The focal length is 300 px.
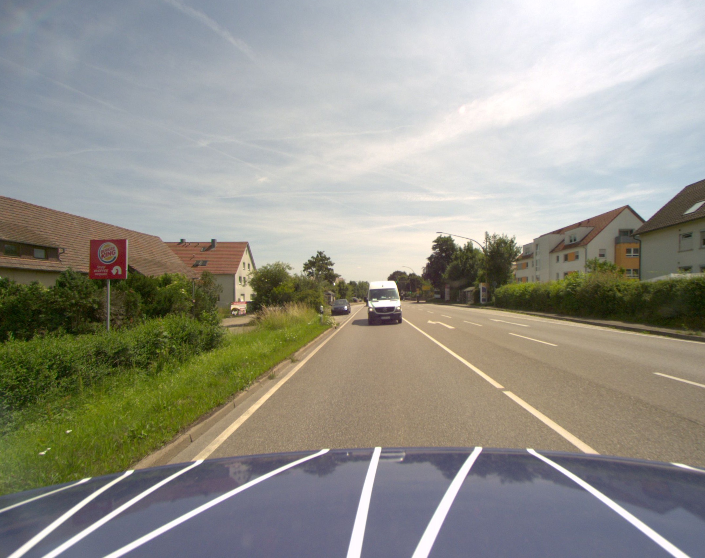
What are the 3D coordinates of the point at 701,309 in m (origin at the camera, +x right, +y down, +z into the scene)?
(11.59, 1.00, 8.76)

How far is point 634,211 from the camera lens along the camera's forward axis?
3801 cm

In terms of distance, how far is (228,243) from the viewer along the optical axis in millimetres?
55157

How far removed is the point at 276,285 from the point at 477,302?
1124 inches

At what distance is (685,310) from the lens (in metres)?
9.30

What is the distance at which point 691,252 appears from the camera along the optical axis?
22.7 m

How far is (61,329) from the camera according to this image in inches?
660

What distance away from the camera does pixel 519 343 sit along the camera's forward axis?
909 cm

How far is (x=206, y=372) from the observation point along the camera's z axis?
6688mm

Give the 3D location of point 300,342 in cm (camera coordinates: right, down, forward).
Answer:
(-172, 218, 1023)

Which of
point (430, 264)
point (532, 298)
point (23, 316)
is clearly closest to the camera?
point (23, 316)

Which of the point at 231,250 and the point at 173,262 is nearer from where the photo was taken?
the point at 173,262

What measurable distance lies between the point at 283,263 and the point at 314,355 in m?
20.0

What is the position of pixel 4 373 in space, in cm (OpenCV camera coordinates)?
(-546, 151, 513)

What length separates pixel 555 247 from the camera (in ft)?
153

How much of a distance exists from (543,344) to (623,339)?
121 inches

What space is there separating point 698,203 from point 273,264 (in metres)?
37.2

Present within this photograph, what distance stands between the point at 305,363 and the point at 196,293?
2263cm

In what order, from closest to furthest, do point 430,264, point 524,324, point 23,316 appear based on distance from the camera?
point 524,324 < point 23,316 < point 430,264

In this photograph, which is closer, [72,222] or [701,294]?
[701,294]

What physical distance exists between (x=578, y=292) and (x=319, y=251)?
32089 mm

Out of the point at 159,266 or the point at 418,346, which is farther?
the point at 159,266

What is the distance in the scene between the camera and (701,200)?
77.0 feet
